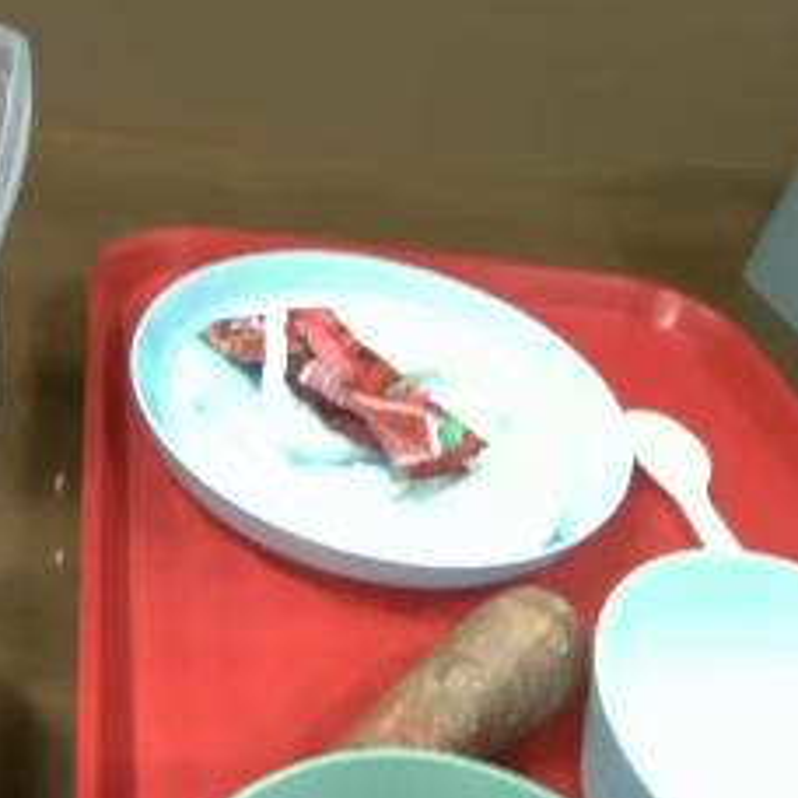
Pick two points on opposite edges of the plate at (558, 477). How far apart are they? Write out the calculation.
Actual size ≈ 18.0 cm
Edges: (134, 346), (622, 497)
Apparent size = √((622 - 134)² + (497 - 346)²) = 511 px
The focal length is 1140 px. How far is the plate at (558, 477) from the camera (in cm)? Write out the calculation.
Depth = focal length · actual size / apparent size = 1140 · 18.0 / 511 = 40.2 cm
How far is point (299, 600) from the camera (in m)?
0.34
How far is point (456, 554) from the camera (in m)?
0.36
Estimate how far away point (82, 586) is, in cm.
30.7
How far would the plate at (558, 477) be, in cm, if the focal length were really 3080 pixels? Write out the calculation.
Depth = focal length · actual size / apparent size = 3080 · 18.0 / 511 = 108.5 cm
